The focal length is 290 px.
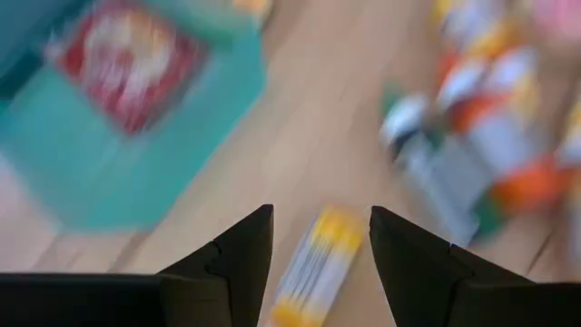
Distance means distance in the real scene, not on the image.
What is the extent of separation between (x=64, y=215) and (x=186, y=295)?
0.284 metres

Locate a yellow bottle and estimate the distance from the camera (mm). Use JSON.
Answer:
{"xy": [318, 263], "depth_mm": 178}

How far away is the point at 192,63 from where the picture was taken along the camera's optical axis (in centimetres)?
26.5

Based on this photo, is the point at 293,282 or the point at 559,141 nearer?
the point at 293,282

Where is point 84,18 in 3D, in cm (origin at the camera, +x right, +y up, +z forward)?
(-22.1, 15.7, 30.9)

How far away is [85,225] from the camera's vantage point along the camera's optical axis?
24.8 cm

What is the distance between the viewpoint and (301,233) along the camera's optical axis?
214 millimetres

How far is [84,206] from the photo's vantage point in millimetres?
253

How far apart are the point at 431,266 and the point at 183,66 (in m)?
0.264

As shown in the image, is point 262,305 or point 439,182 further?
point 262,305

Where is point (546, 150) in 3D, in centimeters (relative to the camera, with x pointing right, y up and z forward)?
(17.4, 1.1, 19.9)

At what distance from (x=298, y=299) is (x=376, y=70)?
0.607ft

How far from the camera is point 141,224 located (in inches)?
9.34

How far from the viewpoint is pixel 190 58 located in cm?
26.7

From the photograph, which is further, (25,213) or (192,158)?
(25,213)

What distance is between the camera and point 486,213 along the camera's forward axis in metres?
0.169

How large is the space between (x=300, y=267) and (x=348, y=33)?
202 mm

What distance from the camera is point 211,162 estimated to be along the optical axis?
24.6 centimetres
